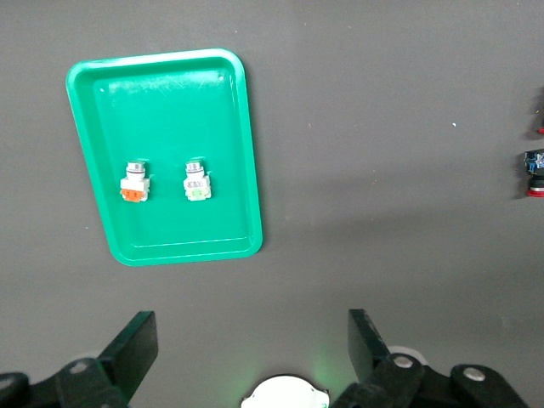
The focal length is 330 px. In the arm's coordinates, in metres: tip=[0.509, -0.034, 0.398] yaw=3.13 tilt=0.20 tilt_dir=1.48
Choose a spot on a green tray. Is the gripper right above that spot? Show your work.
Green tray: at (161, 102)
Spot straight below the gripper: (271, 176)
Gap right in the image ≈ -0.168 m
Gap up in the image ≈ 0.124 m
Image right, in the arm's axes = (cos(yaw), sin(yaw)) = (cos(3.13), sin(3.13)) = (-1.000, 0.012)
Image up, in the arm's axes = (-sin(yaw), cos(yaw)) = (-0.012, -1.000)
Move = gap right · image right + gap up · image up = -0.168 · (-1.000, 0.012) + 0.124 · (-0.012, -1.000) = (0.167, -0.126) m
Target = tip + move = (0.509, -0.034) + (0.167, -0.126) = (0.676, -0.160) m
Distance to move = √(0.167² + (-0.126)²) = 0.209 m
Lined up (within 0.02 m)? 0.209 ≥ 0.02, so no
